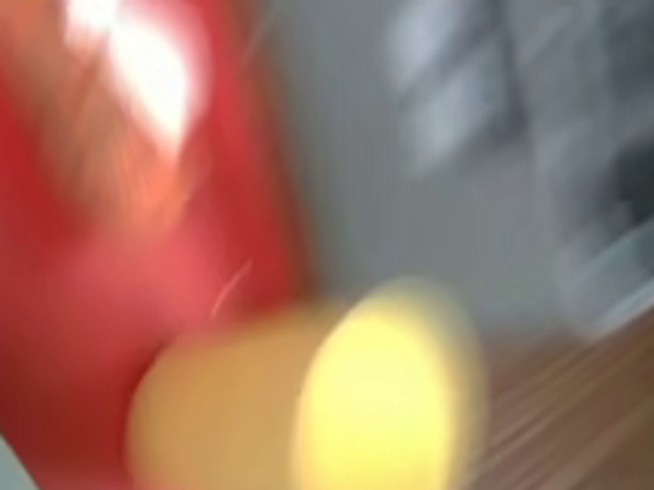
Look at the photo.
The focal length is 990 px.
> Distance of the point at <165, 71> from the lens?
approximately 34.0 cm
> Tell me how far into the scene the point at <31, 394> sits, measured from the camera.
approximately 29.2 cm
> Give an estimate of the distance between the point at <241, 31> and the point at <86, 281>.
approximately 12.6 cm
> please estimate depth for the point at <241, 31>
approximately 38.8 cm
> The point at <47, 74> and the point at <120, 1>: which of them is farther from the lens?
the point at <120, 1>
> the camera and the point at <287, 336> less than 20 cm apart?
nope
